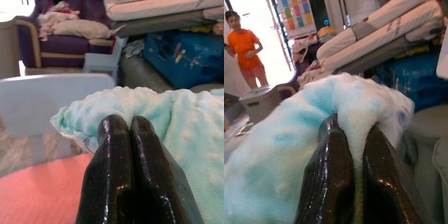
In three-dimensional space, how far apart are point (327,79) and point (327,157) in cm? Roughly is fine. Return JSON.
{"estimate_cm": 7}
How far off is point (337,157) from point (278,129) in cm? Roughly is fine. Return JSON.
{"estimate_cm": 5}
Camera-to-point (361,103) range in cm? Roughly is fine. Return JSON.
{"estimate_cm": 8}
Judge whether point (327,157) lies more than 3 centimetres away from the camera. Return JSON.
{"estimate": true}
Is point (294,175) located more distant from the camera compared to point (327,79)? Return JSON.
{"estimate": false}
